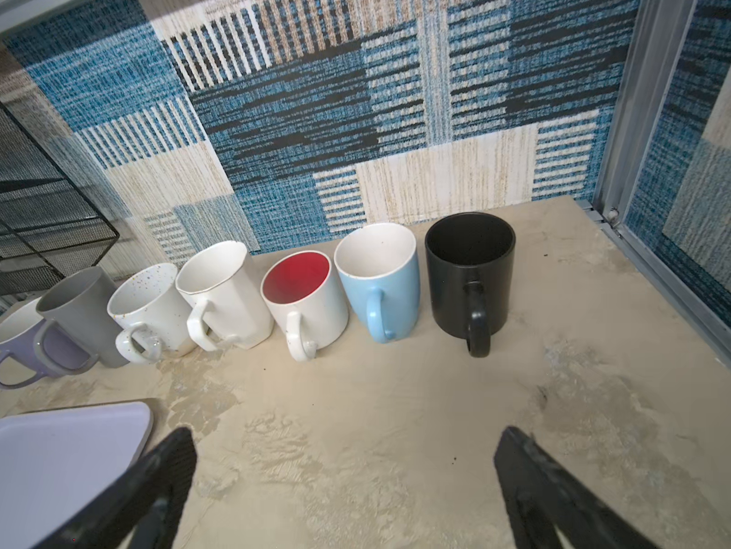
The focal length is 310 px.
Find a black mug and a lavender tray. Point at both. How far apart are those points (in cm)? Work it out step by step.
Black mug: at (471, 277), depth ≈ 26.8 cm
Lavender tray: at (20, 467), depth ≈ 35.5 cm
Difference in the image plane ≈ 52.4 cm
Depth difference = 35.5 - 26.8 = 8.7 cm
Total distance = √(difference in the image plane² + depth difference²) = √(52.4² + 8.7²) = 53.1 cm
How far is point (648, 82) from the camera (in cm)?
35.4
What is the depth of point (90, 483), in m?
0.318
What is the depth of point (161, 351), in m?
0.389
